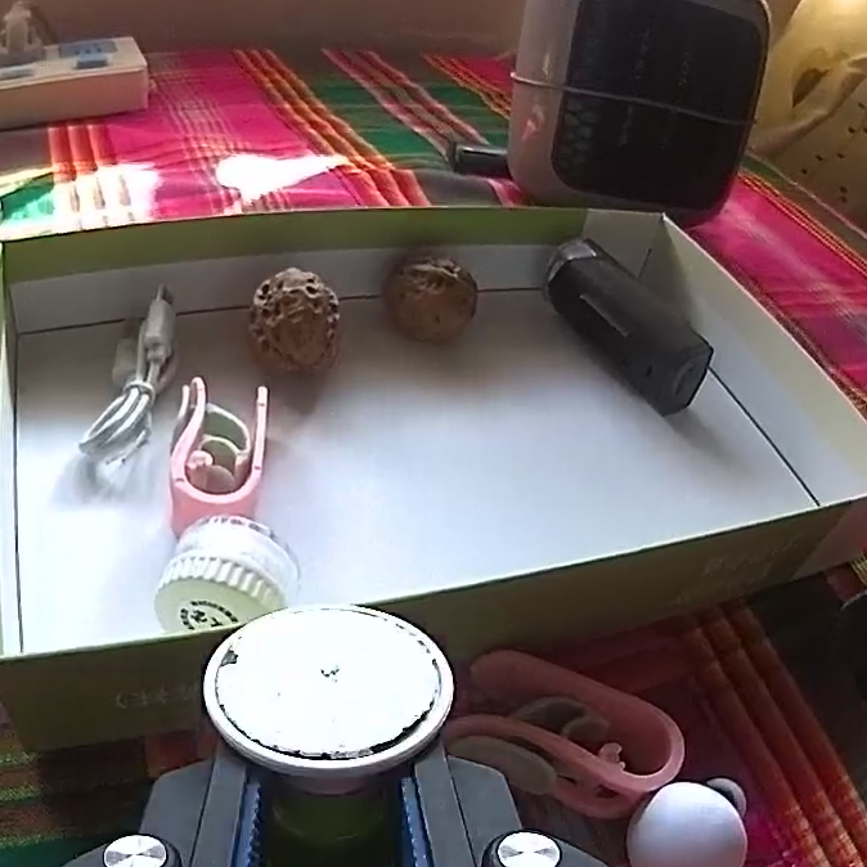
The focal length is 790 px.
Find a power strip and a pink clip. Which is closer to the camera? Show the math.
Power strip: pixel (70, 80), depth ≈ 35.4 cm
Pink clip: pixel (220, 463), depth ≈ 19.0 cm
Compare the depths: 19.0 < 35.4
Closer: pink clip
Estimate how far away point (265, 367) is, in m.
0.23
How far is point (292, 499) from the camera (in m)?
0.20
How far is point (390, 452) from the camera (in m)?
0.22
